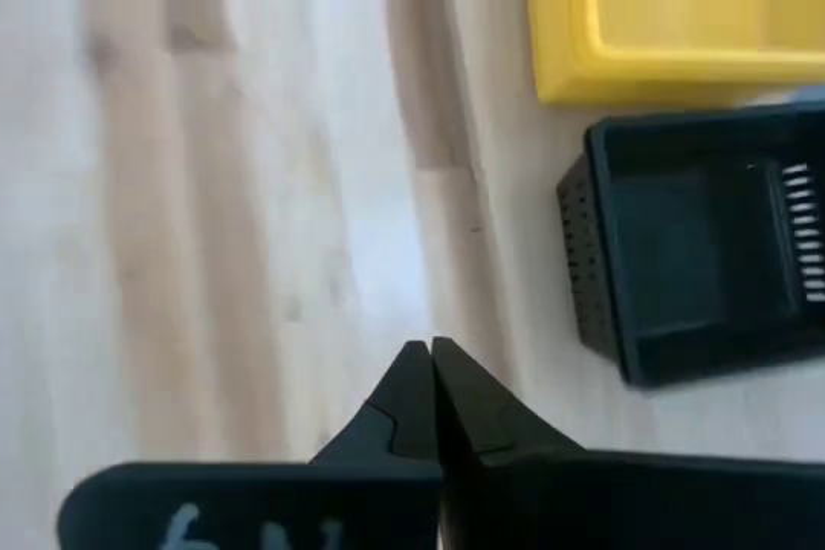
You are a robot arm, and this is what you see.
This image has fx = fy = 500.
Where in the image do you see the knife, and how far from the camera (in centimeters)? This image doesn't seem to have a knife in it.
